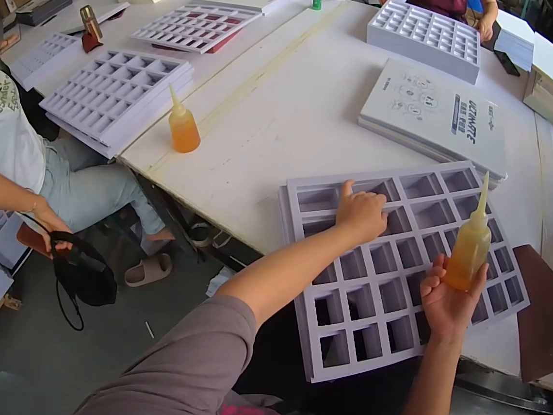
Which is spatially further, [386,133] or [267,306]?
[386,133]

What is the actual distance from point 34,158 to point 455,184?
1091 millimetres

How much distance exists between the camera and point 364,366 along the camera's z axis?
1.254 ft

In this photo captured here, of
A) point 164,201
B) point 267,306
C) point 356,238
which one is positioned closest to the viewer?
point 267,306

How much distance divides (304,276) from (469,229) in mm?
256

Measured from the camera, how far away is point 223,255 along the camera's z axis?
4.008ft

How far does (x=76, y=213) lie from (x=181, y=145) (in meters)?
0.421

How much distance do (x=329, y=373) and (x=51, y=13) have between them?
8.637ft

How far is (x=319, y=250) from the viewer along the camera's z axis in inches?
16.26

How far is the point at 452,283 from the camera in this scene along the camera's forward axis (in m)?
0.408

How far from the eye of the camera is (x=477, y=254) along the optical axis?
37.0 cm

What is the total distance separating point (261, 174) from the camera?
2.053 ft

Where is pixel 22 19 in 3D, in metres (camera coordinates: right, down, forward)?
(-2.046, -1.452, 1.361)

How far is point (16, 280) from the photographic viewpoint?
107.3 cm

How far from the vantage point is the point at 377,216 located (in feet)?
1.564

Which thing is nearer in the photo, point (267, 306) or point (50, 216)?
point (267, 306)

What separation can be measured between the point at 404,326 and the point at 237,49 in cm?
91.1

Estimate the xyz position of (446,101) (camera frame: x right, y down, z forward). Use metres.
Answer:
(0.483, -0.279, 0.699)

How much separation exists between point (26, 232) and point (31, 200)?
403 millimetres

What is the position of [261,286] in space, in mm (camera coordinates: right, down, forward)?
(-16, 90, 330)

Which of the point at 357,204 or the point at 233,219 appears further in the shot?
the point at 233,219

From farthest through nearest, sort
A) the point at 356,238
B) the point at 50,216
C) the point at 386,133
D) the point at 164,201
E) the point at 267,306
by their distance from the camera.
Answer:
1. the point at 164,201
2. the point at 386,133
3. the point at 50,216
4. the point at 356,238
5. the point at 267,306

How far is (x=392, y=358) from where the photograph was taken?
385 millimetres
